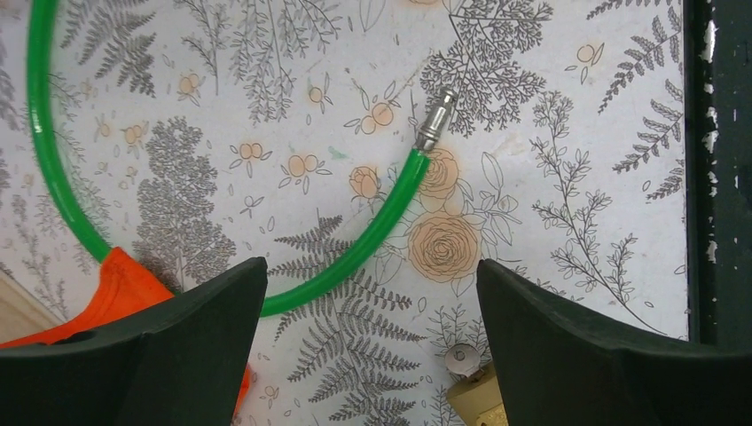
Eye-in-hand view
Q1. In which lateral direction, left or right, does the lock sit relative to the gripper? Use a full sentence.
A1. The side of the gripper that the lock is on is the right.

